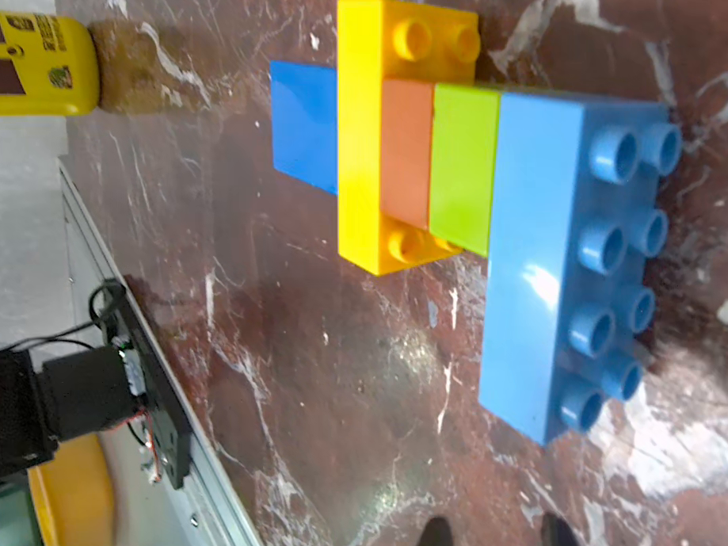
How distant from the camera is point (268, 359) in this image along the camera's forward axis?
304 millimetres

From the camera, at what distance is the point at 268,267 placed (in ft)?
0.926

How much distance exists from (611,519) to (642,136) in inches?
3.71

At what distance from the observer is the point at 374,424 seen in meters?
0.225

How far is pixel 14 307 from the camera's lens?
78.6 cm

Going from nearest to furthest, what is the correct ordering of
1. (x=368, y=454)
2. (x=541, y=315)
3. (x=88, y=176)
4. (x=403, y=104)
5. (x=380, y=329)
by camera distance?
(x=541, y=315)
(x=403, y=104)
(x=380, y=329)
(x=368, y=454)
(x=88, y=176)

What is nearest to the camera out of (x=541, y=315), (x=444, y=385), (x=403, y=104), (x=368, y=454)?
(x=541, y=315)

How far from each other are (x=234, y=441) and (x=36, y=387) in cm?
19.2

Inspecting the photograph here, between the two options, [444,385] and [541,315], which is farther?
[444,385]

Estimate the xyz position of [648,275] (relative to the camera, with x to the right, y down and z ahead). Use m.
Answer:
(0.063, 0.001, 0.109)

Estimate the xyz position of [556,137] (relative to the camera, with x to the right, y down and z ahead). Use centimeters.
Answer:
(3.4, -2.2, 8.8)

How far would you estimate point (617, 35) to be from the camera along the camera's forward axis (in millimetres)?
104

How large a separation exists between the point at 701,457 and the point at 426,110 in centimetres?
9.4

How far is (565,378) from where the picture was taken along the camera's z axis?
0.101 meters

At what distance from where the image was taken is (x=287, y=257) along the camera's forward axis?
26.3 cm

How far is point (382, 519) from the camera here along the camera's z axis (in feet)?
0.763

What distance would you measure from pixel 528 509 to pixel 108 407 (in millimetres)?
419

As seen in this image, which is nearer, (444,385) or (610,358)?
(610,358)

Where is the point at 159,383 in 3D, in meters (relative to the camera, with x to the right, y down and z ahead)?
(-0.151, 0.079, 0.477)

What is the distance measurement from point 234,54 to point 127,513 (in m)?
0.634

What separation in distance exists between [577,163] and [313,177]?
0.096 metres

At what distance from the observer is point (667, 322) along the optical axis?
10.7cm

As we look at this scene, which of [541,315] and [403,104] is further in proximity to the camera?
[403,104]
